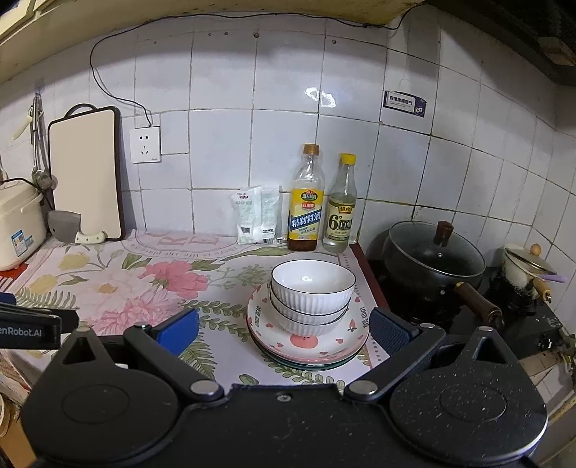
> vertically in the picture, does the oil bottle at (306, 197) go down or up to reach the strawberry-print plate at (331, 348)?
Down
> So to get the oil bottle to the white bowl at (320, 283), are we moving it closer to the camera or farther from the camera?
Closer
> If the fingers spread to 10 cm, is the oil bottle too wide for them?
No
